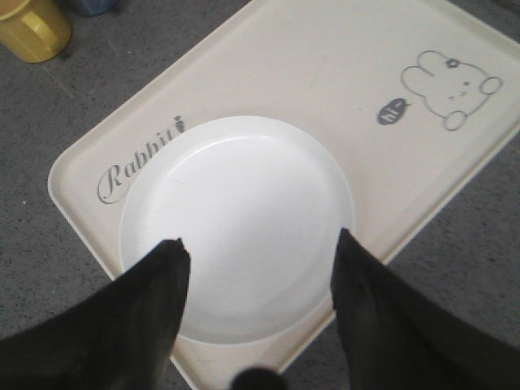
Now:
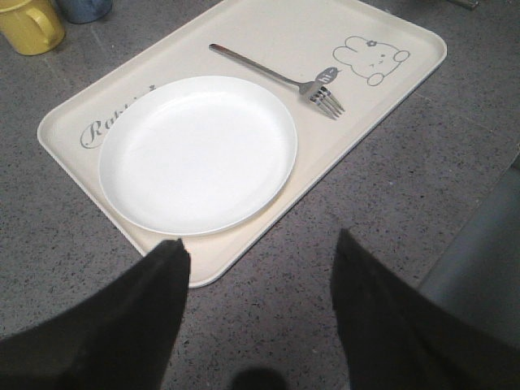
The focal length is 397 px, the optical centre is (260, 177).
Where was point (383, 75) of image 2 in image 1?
[466, 114]
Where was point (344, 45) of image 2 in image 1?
[417, 64]
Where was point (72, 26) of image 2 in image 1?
[80, 20]
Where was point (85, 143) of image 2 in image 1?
[103, 196]
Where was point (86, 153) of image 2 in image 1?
[104, 210]
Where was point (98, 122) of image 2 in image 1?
[117, 166]
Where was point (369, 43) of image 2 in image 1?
[449, 63]
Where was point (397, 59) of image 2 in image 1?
[485, 91]
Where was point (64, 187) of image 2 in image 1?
[83, 254]
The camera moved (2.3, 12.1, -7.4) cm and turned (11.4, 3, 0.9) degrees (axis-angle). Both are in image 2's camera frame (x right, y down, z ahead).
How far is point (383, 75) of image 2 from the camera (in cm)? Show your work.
Same point in image 1: (466, 114)
Lens distortion: small
With the camera's turn undone = (466, 114) rotated by (-11.4, -3, -0.9) degrees = (438, 191)
Parallax in y = 191 − 75 = 116 px
Pixels from centre = 191 − 177 = 14 px
Depth = (focal length × move down − pixels from centre × move ahead) / parallax = (397 × 12.1 − 14 × (-7.4)) / 116 = (4803.7 − (-103.6)) / 116 = 4907.3 / 116 = 42.3 cm
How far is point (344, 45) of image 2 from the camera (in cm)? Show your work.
Same point in image 1: (417, 64)
Lens distortion: small
With the camera's turn undone = (417, 64) rotated by (-11.4, -3, -0.9) degrees = (387, 145)
Parallax in y = 145 − 45 = 100 px
Pixels from centre = 145 − 177 = -32 px
Depth = (focal length × move down − pixels from centre × move ahead) / parallax = (397 × 12.1 − (-32) × (-7.4)) / 100 = (4803.7 − 236.8) / 100 = 4566.9 / 100 = 45.7 cm
